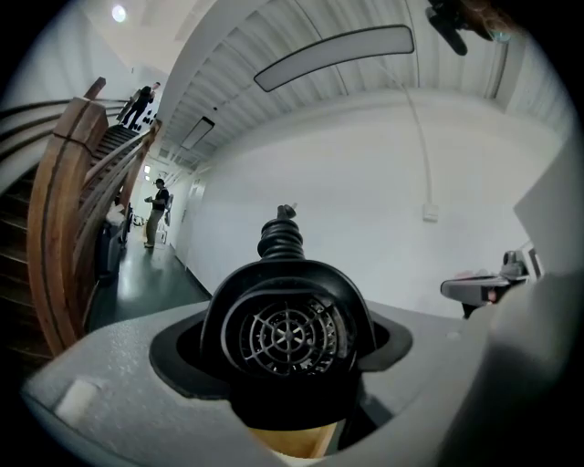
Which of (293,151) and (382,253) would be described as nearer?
(382,253)

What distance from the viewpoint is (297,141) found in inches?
49.40

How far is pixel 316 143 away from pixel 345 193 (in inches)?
23.82

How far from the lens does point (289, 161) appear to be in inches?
49.06

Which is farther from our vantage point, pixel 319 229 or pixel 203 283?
pixel 203 283

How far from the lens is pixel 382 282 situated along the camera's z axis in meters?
0.66

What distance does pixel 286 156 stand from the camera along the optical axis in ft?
4.24

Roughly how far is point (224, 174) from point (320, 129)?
1624mm

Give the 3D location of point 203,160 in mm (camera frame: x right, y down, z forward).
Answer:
(-2100, -1744, 2795)

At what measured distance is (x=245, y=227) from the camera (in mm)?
1405

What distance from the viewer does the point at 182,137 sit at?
83.29 inches

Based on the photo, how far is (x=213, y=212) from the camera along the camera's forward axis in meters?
1.90

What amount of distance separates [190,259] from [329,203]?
2533mm

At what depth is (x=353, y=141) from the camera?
3.011 ft

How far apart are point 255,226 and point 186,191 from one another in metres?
3.32

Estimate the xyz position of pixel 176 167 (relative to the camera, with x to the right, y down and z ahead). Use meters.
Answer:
(-3.252, -1.842, 3.045)

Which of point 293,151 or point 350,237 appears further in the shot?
point 293,151

